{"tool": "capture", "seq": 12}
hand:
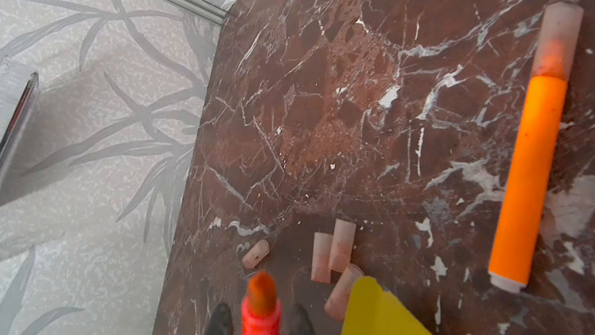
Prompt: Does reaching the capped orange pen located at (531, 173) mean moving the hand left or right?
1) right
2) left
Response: 1

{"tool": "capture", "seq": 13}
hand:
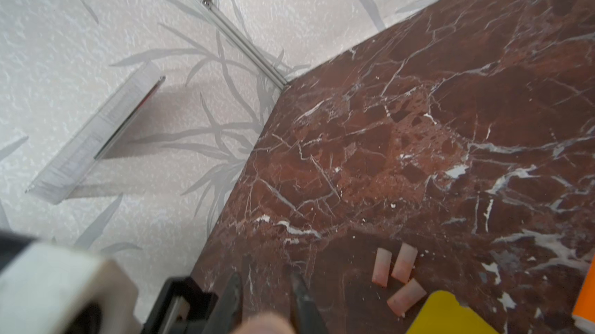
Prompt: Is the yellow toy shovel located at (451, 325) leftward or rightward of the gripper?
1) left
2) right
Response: 2

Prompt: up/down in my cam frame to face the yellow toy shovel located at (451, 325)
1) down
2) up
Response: 1

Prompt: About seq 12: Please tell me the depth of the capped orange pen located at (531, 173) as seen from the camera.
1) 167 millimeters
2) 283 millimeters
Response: 1

